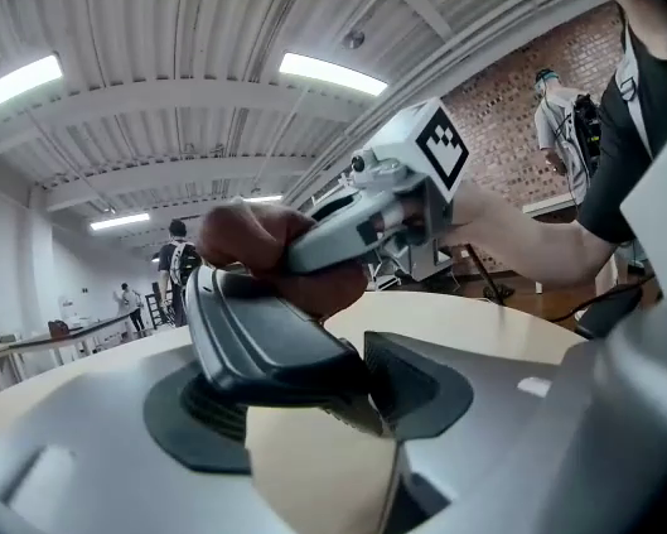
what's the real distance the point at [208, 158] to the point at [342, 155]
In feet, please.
8.0 feet.
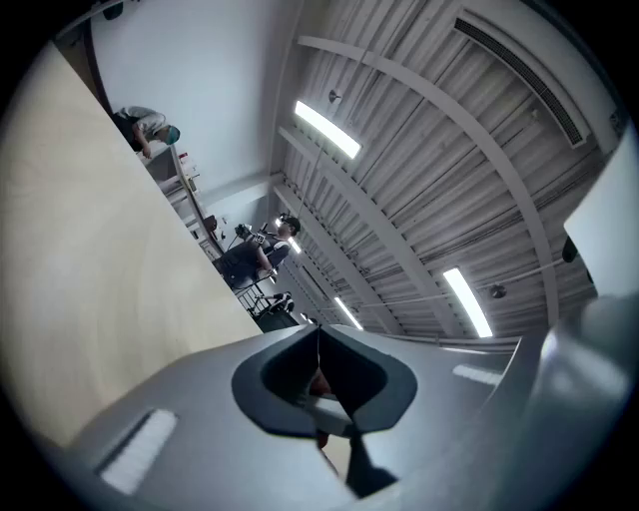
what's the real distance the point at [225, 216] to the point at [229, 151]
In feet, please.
6.2 feet.
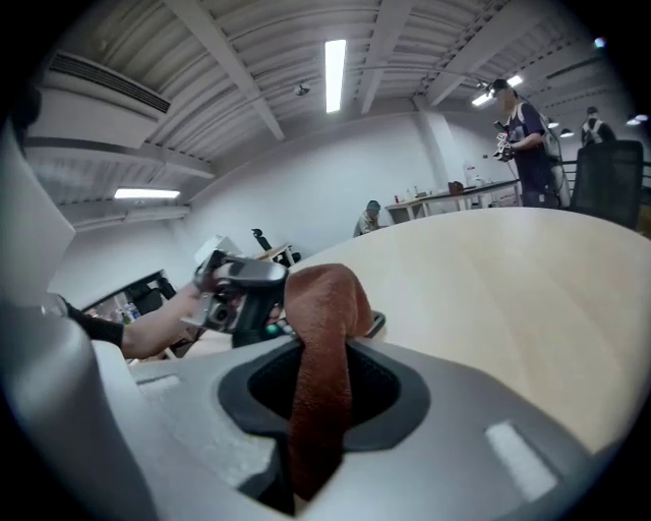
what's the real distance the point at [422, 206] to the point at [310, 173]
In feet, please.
8.1 feet.
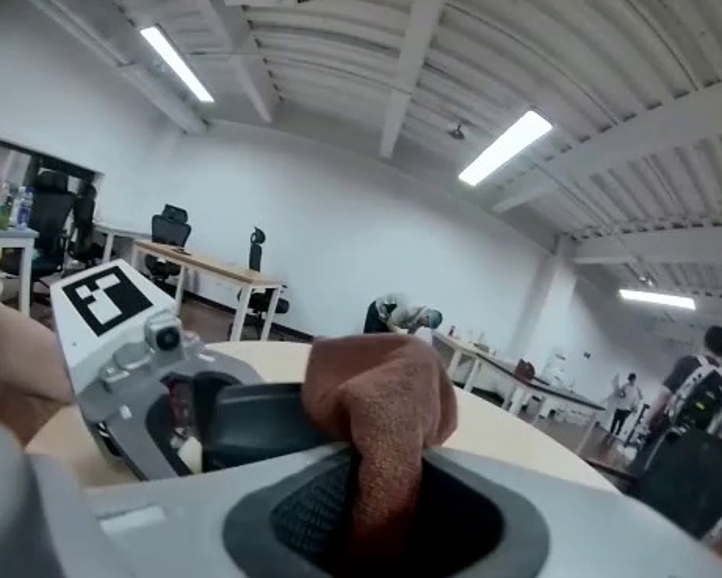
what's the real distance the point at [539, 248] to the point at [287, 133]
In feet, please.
14.1 feet.
